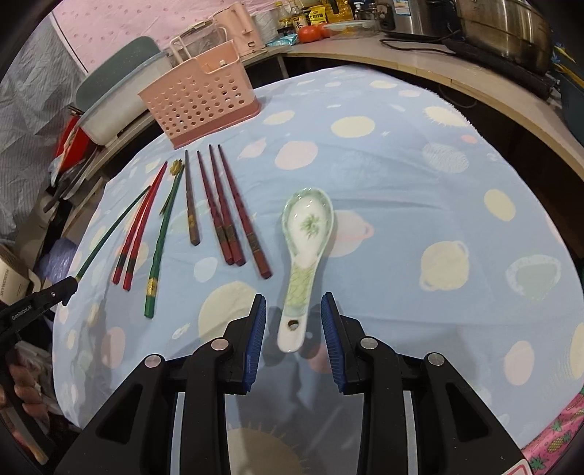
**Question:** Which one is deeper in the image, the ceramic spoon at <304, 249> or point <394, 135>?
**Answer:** Point <394, 135>, by depth.

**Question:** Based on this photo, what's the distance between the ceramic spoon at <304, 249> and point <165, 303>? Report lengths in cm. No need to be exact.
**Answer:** approx 13 cm

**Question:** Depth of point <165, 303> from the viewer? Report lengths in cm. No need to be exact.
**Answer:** About 17 cm from the camera.

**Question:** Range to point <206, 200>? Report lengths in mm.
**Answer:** I'd estimate 230 mm.

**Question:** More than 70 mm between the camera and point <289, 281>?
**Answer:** yes

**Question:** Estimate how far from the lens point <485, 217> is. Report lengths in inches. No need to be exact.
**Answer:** About 5 in.

